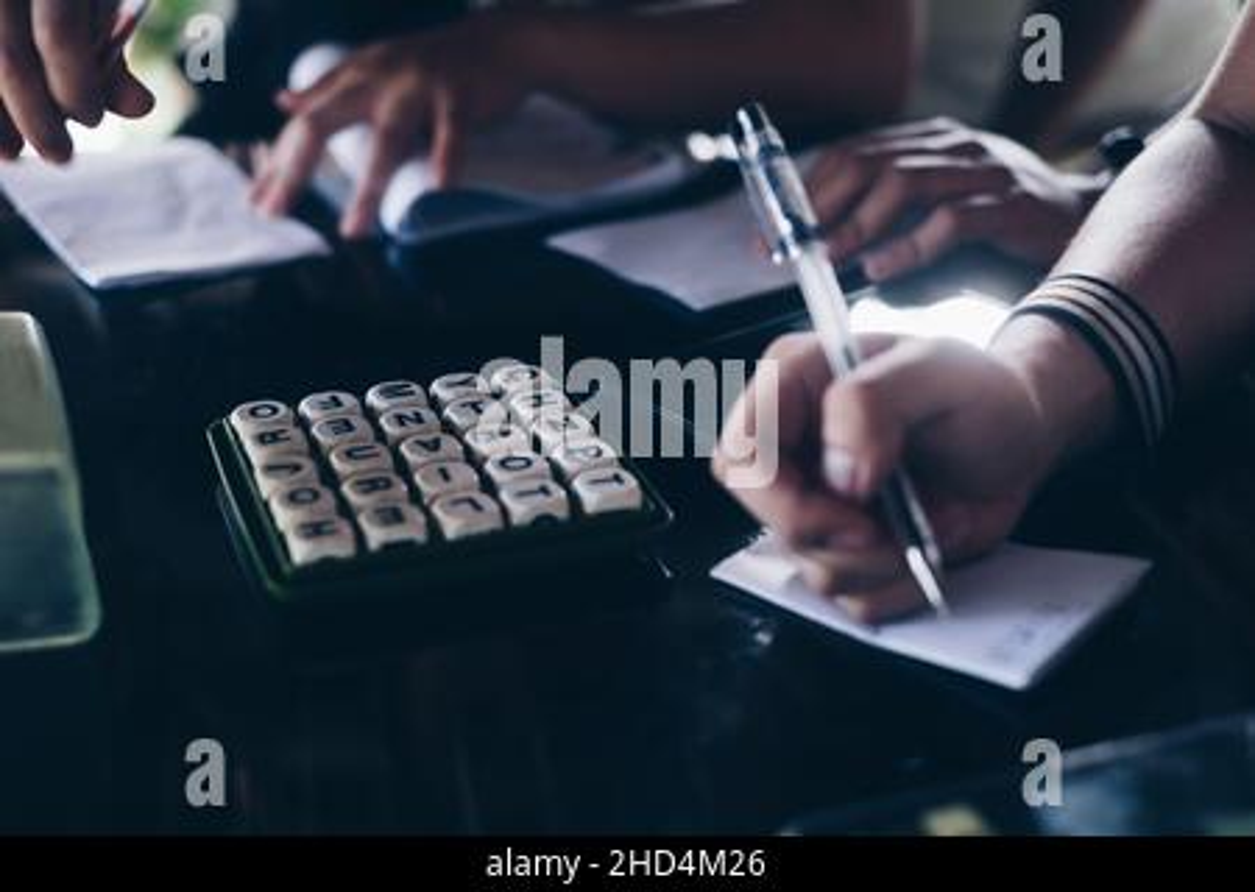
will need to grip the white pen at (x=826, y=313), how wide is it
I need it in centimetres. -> It's about 1.0 cm across.
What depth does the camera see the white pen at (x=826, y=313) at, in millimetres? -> The white pen at (x=826, y=313) sits about 611 mm away.
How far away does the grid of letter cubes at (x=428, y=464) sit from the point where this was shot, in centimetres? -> 60.8 cm, roughly.
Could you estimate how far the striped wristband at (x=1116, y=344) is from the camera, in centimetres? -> I'd estimate 64.7 cm.
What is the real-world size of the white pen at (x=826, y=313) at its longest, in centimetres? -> Approximately 13.7 cm.
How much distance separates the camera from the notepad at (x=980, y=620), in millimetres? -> Roughly 576 mm from the viewpoint.
